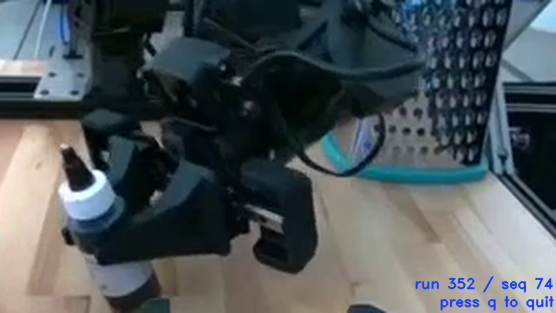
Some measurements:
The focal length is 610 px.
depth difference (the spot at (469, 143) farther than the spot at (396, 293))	0.16 metres
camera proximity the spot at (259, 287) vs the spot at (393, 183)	the spot at (259, 287)
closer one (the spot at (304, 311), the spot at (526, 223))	the spot at (304, 311)
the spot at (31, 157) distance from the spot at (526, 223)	0.44 metres
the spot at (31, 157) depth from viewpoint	0.54 metres
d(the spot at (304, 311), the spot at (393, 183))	0.21 metres
